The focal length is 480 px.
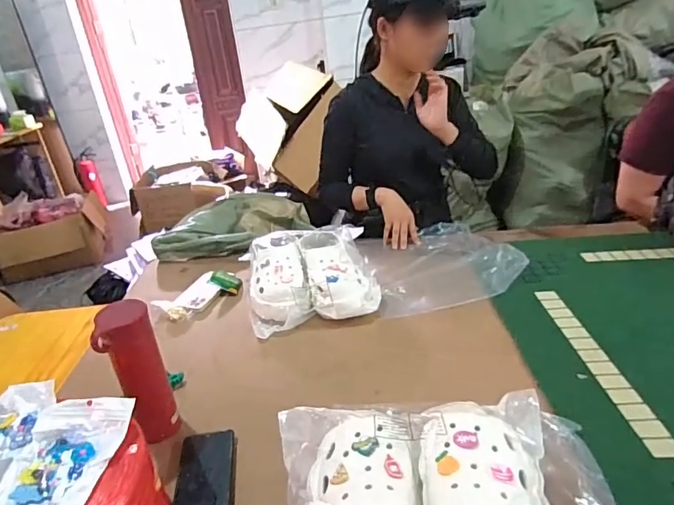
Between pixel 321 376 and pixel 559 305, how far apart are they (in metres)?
0.482

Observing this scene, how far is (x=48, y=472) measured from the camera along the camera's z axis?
1.612ft

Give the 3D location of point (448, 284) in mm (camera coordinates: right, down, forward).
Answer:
(242, 72, 1054)

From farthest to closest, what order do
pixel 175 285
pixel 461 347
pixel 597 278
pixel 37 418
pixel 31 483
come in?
pixel 175 285, pixel 597 278, pixel 461 347, pixel 37 418, pixel 31 483

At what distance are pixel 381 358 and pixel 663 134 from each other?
1182 mm

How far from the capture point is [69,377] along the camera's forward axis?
861 mm

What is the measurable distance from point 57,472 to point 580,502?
60.0cm

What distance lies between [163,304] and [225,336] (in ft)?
0.606

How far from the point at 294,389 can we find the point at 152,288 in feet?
1.756

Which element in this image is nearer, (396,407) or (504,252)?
(396,407)

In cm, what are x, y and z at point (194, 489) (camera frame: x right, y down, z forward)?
(-18.8, 31.1, 60.0)

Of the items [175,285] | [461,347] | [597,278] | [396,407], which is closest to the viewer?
[396,407]

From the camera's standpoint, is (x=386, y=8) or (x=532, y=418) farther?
(x=386, y=8)

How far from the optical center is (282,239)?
1.068 m

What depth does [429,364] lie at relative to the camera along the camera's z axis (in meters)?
0.819

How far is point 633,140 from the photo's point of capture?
4.931 ft

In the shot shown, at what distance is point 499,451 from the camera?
1.664 ft

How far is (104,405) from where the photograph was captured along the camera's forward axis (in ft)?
1.834

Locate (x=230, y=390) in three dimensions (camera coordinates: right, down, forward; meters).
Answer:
(-0.182, 0.234, 0.784)

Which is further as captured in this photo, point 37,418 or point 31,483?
point 37,418

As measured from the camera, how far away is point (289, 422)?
0.588m

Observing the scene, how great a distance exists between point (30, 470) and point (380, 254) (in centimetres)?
89.0

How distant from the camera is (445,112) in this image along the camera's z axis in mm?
1252
